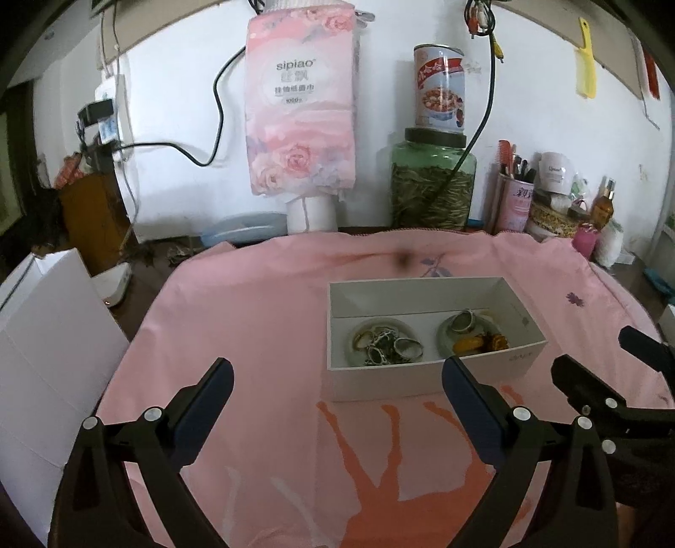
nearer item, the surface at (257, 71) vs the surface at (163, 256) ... The surface at (257, 71)
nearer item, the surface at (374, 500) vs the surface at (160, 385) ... The surface at (374, 500)
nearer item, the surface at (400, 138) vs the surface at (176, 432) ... The surface at (176, 432)
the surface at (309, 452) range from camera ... 15.5 cm
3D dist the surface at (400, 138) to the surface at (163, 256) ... 45.4 cm
